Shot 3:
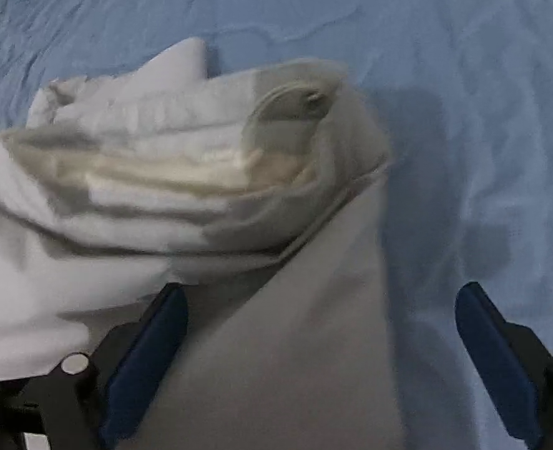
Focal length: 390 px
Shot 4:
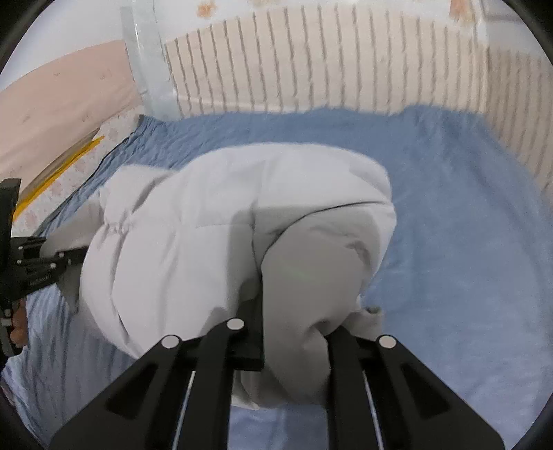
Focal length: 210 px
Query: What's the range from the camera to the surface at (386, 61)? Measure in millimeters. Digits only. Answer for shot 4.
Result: 661
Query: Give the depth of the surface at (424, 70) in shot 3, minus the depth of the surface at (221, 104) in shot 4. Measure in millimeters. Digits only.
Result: -744
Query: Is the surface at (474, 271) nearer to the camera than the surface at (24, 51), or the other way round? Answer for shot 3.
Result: surface at (474, 271)
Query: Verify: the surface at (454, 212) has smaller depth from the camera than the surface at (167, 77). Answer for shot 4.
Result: Yes.
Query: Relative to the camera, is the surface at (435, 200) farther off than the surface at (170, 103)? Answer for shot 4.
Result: No.
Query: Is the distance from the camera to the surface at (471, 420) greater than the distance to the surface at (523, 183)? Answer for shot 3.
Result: No.
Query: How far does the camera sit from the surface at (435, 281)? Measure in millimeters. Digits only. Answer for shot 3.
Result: 202
